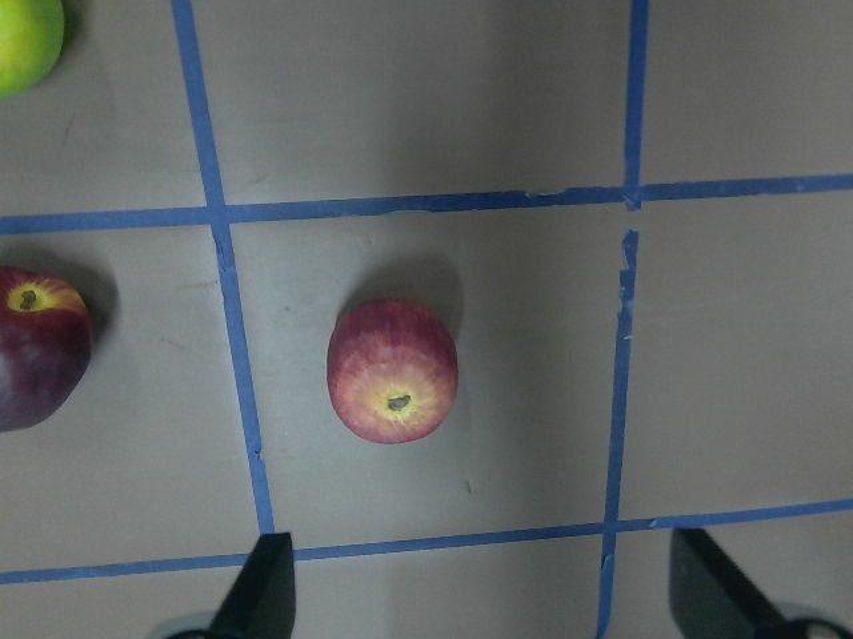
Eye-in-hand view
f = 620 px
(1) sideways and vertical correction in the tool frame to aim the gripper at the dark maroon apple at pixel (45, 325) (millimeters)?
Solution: 208 mm to the left, then 38 mm up
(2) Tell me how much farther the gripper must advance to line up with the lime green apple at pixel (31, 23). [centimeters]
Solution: approximately 12.9 cm
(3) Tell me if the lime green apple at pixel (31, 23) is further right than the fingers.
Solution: nope
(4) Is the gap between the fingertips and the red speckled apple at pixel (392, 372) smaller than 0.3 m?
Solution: yep
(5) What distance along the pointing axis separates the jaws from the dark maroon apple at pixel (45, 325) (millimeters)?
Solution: approximately 155 mm
